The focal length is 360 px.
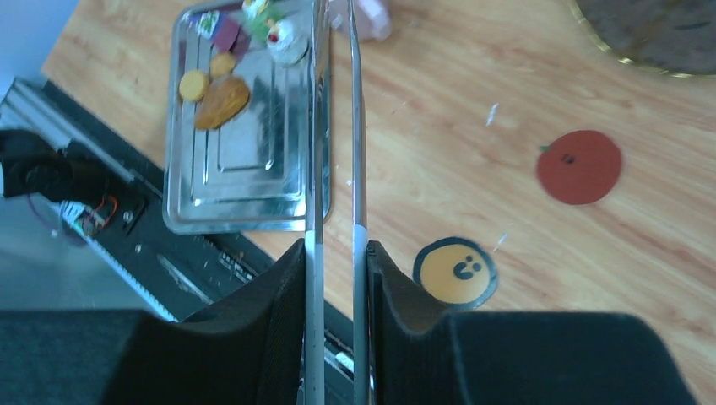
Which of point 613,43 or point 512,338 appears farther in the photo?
point 613,43

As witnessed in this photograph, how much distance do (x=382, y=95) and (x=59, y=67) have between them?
60.1cm

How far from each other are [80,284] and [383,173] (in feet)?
1.719

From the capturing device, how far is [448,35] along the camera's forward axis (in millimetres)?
443

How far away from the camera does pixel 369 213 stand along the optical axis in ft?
1.469

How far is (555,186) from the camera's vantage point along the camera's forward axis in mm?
390

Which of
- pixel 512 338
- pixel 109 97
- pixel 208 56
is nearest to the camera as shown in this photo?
pixel 512 338

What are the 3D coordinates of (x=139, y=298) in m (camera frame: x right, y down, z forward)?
(-0.323, 0.147, 0.541)

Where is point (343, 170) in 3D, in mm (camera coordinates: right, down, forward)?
(-15, -38, 463)

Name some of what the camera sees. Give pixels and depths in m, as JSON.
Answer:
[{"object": "red coaster", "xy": [579, 165], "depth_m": 0.385}]

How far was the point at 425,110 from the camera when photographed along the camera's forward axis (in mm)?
441

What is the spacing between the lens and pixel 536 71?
409 millimetres

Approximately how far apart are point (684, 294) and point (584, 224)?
0.106 m

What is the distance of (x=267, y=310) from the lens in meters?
0.077

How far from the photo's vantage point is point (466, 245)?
0.410 m

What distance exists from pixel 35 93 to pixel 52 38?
0.368 feet

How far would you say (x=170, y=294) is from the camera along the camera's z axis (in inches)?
20.24

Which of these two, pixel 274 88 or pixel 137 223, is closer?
pixel 274 88
